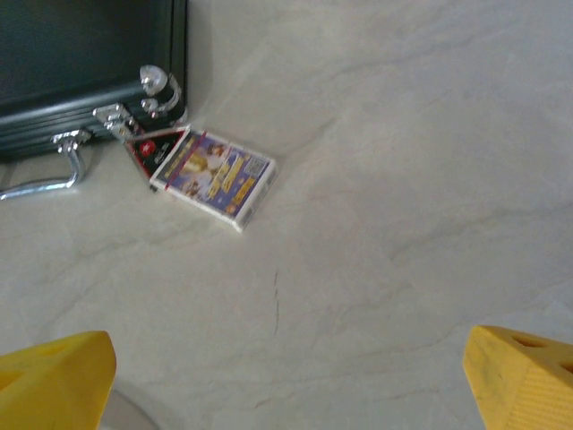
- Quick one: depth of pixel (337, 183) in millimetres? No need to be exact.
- 279 millimetres.
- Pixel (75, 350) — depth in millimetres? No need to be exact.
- 80 millimetres.
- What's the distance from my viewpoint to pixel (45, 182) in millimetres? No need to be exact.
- 323 millimetres.
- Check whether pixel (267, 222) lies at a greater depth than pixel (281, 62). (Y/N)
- N.
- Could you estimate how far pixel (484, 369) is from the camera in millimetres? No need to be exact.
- 85 millimetres.
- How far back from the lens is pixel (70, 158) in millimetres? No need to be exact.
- 312 millimetres.
